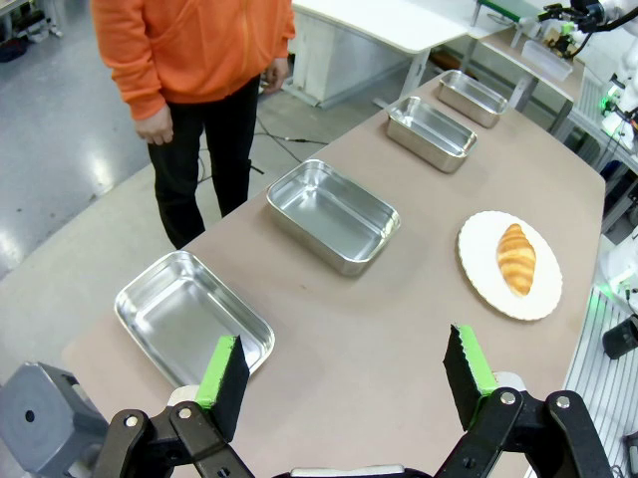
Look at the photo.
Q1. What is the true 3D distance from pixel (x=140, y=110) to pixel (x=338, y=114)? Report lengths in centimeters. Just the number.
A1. 167.4

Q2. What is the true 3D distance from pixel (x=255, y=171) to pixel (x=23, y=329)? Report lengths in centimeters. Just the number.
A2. 137.5

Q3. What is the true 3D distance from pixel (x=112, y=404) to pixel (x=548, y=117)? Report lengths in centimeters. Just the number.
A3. 361.2

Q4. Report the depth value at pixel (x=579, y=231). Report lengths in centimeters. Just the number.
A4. 67.0

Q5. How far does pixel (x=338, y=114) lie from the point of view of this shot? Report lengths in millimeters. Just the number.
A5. 2191

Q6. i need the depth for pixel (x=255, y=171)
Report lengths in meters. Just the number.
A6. 1.812

